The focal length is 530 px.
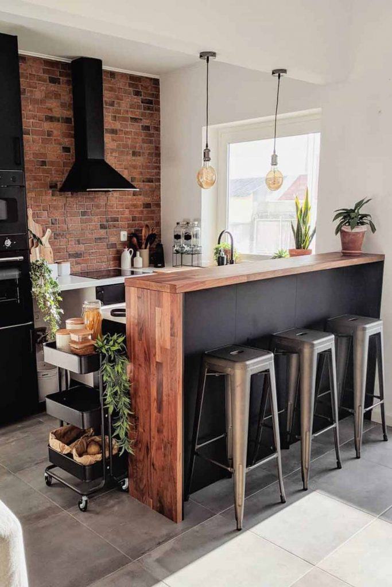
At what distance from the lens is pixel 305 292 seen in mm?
3320

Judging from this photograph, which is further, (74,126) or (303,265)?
(74,126)

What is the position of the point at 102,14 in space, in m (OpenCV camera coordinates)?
(-0.42, -1.25, 2.36)

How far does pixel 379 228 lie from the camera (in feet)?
12.0

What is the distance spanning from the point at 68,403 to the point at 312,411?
1312mm

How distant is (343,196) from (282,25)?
1.26m

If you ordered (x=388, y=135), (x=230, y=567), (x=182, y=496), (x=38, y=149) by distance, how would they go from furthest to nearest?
(x=38, y=149) → (x=388, y=135) → (x=182, y=496) → (x=230, y=567)

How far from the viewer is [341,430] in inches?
142

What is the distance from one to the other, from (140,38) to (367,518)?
2.61 meters

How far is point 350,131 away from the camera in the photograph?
12.1ft

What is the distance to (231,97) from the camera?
466 cm

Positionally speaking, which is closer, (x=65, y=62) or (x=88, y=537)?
(x=88, y=537)

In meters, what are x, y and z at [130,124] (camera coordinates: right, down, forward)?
(-0.65, -1.67, 5.20)

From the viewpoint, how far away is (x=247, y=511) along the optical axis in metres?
2.64

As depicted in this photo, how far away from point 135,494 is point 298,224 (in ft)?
8.42

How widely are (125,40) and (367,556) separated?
12.5 feet

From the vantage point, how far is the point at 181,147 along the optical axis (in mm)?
5254

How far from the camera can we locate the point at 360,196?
12.1 feet

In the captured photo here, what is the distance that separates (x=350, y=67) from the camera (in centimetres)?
363

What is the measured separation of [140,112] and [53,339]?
2.52 m

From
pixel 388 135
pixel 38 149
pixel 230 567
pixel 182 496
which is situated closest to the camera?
pixel 230 567

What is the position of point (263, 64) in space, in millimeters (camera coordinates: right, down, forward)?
(411, -1390, 3195)

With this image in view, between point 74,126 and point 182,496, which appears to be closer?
point 182,496
